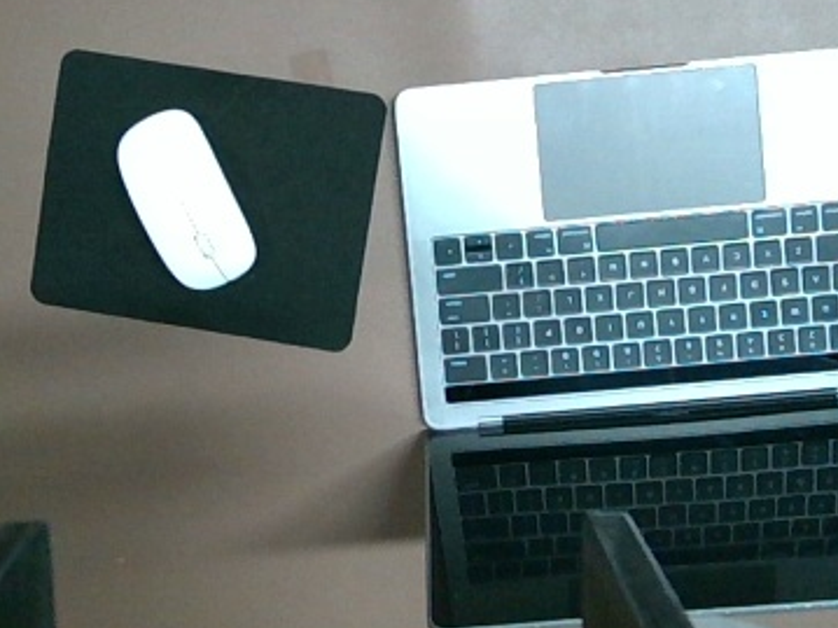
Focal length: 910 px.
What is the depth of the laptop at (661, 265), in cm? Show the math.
True size: about 20.9 cm
Edge pixels: (644, 68), (675, 410)
Size in pixels = sqrt((675 - 644)^2 + (410 - 68)^2) = 343 px
Distance = focal length * true size / size in pixels = 910 * 20.9 / 343 = 55.4 cm
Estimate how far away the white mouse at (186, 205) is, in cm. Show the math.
True size: about 11.1 cm
Edge pixels: (143, 119), (226, 284)
Size in pixels = sqrt((226 - 143)^2 + (284 - 119)^2) = 185 px
Distance = focal length * true size / size in pixels = 910 * 11.1 / 185 = 54.6 cm
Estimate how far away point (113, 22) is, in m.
0.561
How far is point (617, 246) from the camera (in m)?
0.547
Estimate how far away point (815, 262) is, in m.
0.543
